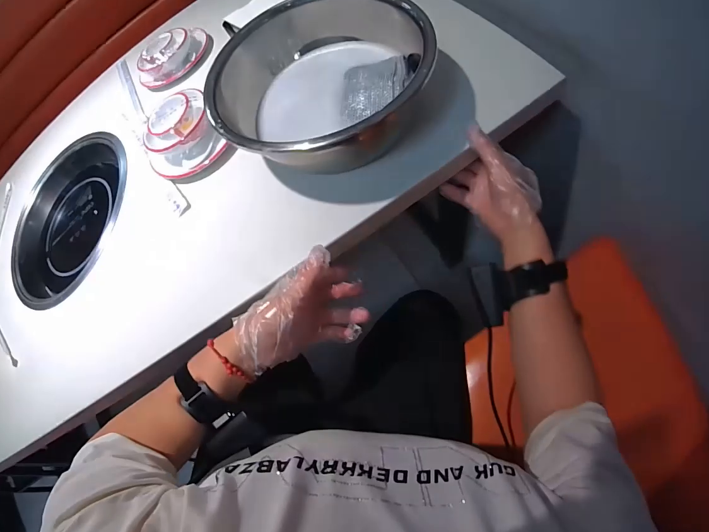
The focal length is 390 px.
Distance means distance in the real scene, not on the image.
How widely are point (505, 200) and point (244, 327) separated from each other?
0.307 m

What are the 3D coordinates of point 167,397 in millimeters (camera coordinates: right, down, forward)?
(-186, 138, 347)

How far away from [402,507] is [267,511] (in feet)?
0.297

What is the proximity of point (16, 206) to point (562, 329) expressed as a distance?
3.516 ft

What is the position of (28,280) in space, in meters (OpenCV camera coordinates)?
(-0.711, 0.048, 0.632)

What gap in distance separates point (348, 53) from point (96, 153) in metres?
0.585

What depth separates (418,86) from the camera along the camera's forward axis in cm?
34.4

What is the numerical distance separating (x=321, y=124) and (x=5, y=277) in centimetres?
73.9

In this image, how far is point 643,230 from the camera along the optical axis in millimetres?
525

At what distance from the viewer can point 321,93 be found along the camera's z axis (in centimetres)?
47.6

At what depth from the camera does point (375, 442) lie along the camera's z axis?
0.986 feet

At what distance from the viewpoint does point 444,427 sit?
0.502m

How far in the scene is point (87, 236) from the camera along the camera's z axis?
617mm

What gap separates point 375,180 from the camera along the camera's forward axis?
1.451 feet

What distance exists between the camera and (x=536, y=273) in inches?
15.26

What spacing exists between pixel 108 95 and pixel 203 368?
0.682 metres

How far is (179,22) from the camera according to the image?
2.274 ft

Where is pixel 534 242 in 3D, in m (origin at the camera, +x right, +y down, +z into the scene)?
(0.196, -0.022, 0.388)
